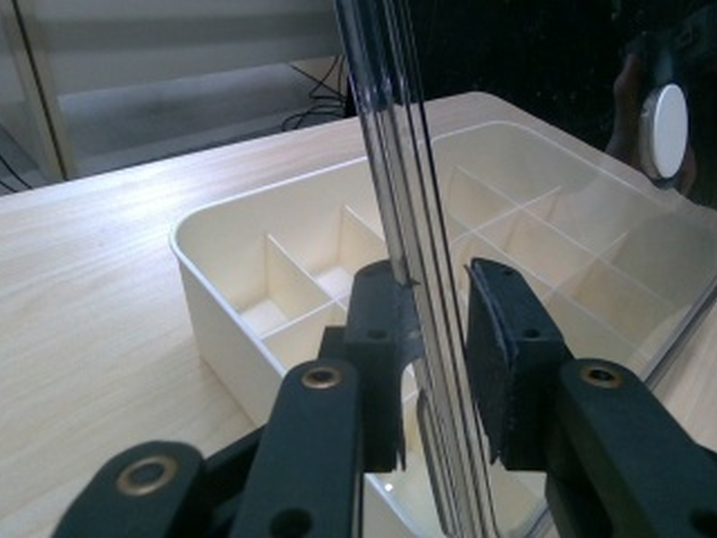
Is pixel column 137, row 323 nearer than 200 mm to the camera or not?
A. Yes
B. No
B.
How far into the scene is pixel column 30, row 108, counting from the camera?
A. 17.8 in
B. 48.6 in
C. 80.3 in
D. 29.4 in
B.
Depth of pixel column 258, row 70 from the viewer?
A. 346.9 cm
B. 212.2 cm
B.
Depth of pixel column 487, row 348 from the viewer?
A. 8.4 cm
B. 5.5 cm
A.
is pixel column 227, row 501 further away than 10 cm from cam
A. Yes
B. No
B.
